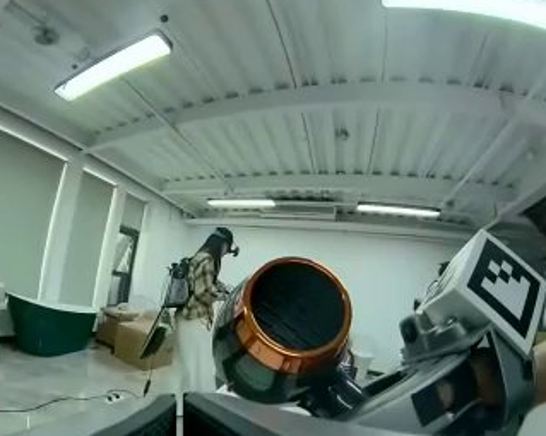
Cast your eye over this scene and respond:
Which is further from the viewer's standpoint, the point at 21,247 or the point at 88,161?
the point at 88,161

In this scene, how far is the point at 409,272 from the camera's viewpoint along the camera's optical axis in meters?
4.465

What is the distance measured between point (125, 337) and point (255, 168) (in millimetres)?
2893

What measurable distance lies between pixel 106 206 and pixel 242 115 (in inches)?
101.03

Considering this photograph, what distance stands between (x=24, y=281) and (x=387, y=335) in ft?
18.064

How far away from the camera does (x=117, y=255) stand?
12.213 ft

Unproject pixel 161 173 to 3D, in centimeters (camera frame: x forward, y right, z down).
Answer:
(406.8, -177.8, -79.9)

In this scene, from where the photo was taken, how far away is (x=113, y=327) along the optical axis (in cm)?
263.8

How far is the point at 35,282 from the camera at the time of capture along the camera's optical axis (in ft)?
7.204

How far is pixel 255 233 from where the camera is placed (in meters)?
4.900

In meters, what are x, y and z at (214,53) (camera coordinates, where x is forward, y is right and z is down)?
(1.934, -0.364, -1.308)

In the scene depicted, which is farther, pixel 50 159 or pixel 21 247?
pixel 50 159

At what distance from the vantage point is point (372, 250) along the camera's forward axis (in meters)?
4.656

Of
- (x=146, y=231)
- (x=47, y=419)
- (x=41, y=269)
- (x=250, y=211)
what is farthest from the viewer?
(x=250, y=211)

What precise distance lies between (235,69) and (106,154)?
223.8cm

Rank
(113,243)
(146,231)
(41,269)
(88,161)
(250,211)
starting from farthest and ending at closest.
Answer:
(250,211)
(146,231)
(113,243)
(88,161)
(41,269)

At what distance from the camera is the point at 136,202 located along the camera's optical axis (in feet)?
13.620

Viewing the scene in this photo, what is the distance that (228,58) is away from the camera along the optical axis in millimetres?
1999

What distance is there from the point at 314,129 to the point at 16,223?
353.6 cm

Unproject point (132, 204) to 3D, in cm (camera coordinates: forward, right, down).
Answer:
(406.9, -237.0, -31.9)

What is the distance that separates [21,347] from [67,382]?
2.947ft

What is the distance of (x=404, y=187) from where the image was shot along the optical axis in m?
3.587
